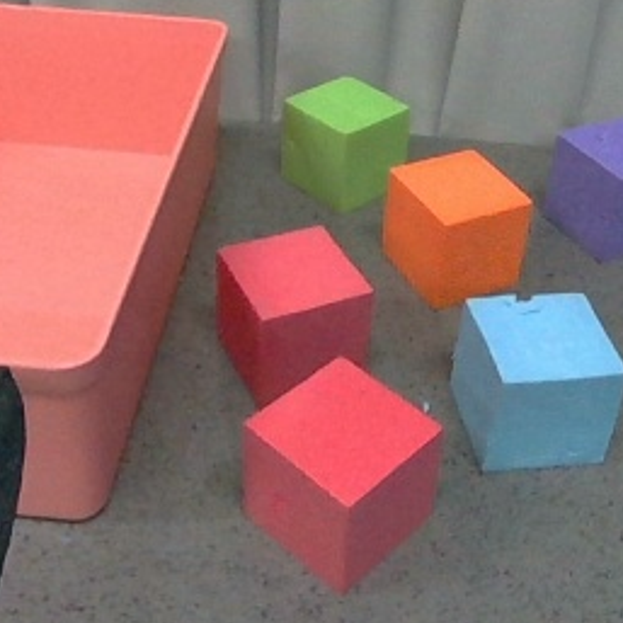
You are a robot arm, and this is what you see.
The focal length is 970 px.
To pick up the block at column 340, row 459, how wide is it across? around 8.2cm
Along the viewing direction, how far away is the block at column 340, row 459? around 38.5cm
